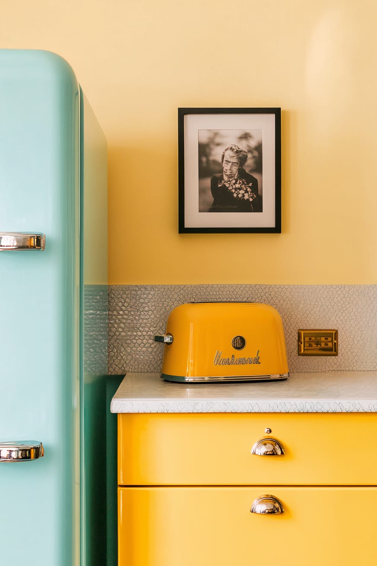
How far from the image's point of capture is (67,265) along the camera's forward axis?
1.02 meters

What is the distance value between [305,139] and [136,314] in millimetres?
830

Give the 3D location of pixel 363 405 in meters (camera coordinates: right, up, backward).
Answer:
(0.43, -0.30, -1.21)

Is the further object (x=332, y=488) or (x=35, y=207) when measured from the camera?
(x=332, y=488)

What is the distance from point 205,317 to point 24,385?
0.57 m

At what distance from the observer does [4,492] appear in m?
0.99

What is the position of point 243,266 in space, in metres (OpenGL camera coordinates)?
(0.19, 0.05, -1.67)

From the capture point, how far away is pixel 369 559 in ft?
3.94

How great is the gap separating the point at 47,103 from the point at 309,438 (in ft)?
3.21

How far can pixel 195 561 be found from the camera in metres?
1.19

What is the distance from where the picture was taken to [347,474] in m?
1.22

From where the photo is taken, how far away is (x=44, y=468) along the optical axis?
1004 mm

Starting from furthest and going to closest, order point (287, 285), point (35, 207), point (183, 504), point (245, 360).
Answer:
point (287, 285), point (245, 360), point (183, 504), point (35, 207)

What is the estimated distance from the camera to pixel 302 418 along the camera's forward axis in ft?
4.01

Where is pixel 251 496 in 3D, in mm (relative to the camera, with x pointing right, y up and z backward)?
(152, -520, -1206)

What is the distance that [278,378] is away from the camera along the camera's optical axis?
1.45 meters

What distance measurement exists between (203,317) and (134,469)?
0.44 meters

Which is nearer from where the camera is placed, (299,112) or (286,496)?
(286,496)

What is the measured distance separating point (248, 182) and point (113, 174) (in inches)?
18.1

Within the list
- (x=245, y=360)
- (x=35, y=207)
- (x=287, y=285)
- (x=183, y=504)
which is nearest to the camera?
(x=35, y=207)

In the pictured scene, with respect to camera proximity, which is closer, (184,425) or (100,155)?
(184,425)

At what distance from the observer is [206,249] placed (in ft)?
5.47

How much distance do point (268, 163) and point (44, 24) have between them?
0.90 metres
